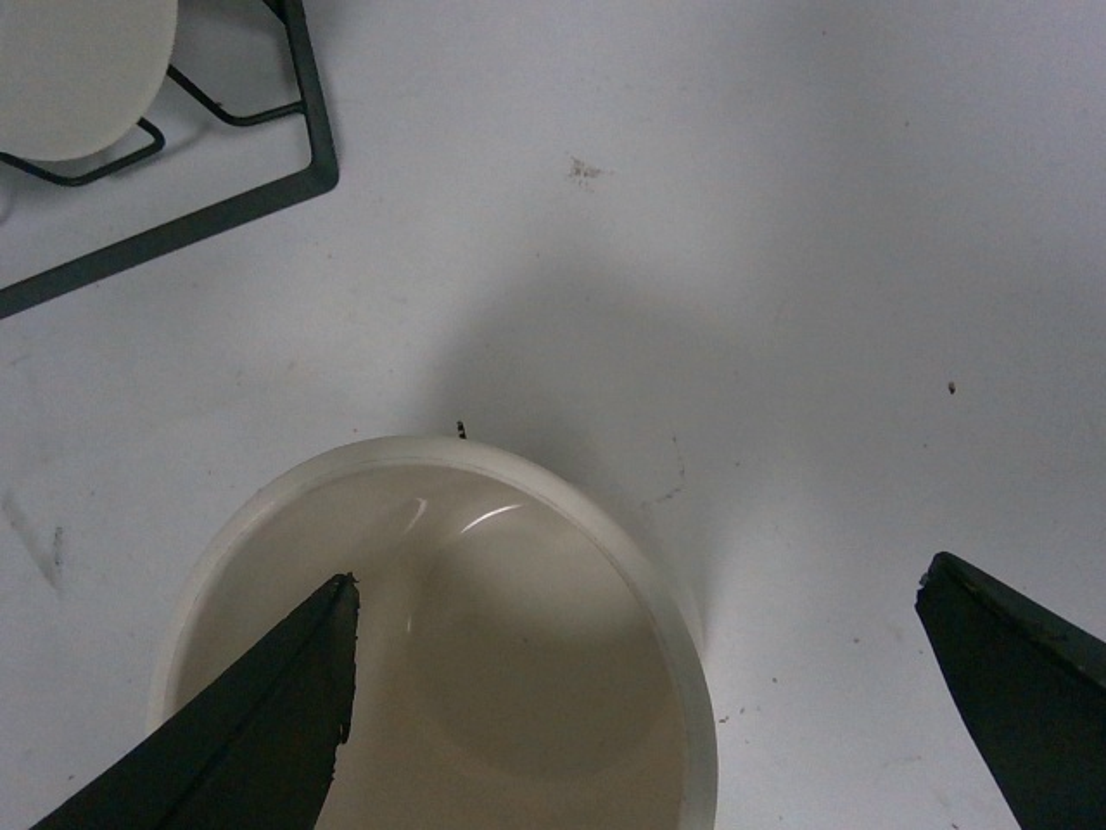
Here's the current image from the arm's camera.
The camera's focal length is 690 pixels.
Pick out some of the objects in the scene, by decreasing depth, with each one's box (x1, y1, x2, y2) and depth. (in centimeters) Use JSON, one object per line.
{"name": "black metal rack", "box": [0, 0, 339, 320], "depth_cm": 21.3}
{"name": "white round plate", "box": [0, 0, 178, 161], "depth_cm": 14.5}

